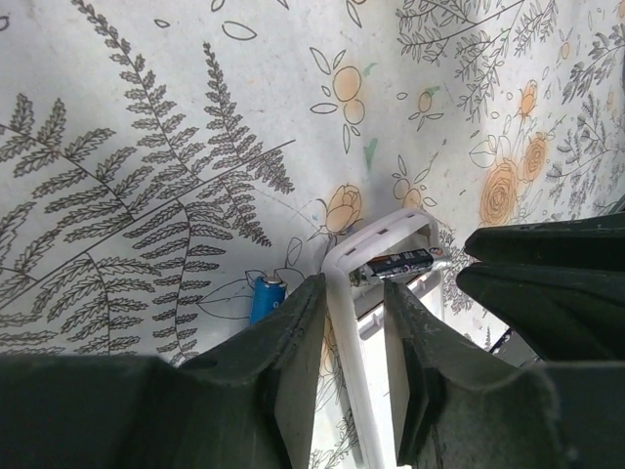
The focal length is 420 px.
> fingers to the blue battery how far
3.2 cm
